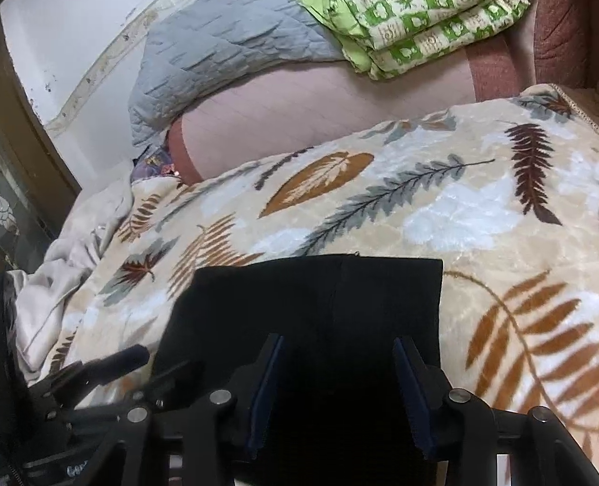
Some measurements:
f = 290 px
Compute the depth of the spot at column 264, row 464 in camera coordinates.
13.8 cm
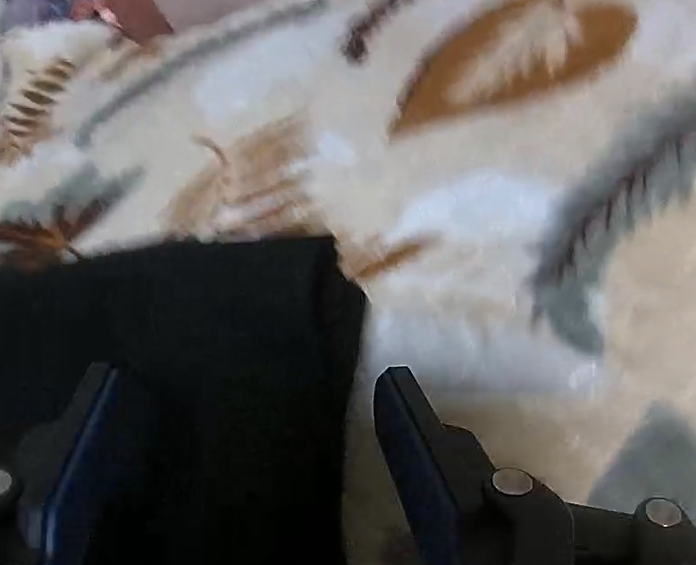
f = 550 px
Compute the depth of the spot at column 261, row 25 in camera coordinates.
41.9 cm
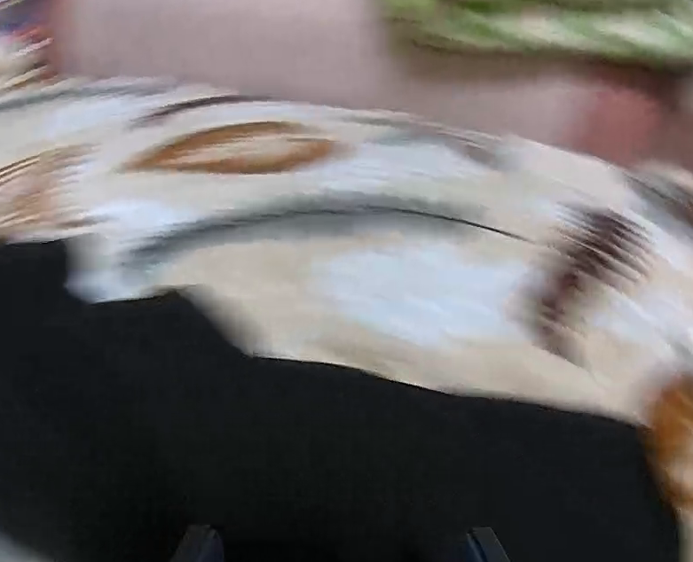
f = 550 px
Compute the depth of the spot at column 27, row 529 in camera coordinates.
16.5 cm
